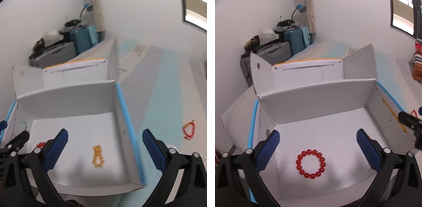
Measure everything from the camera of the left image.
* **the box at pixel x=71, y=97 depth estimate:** 26.3 centimeters.
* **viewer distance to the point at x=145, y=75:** 49.5 centimeters.
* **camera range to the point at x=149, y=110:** 31.7 centimeters.
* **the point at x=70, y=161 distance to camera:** 21.9 centimeters.
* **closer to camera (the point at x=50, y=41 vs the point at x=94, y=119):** The point at x=94, y=119.
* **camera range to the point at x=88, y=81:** 45.8 centimeters.
